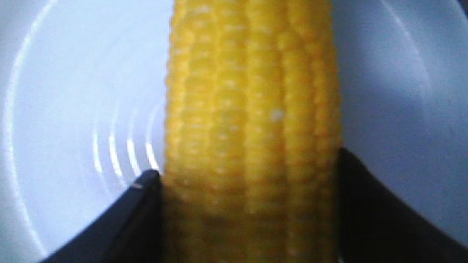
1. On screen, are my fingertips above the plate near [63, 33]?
no
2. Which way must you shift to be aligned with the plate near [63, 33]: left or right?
left
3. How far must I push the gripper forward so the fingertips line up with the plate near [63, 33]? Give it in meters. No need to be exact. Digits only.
0.06
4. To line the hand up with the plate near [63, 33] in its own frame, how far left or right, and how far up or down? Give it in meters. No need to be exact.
left by 0.07 and up by 0.03
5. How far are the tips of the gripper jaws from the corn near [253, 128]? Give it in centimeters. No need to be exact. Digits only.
3
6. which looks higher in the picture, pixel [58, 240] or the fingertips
the fingertips
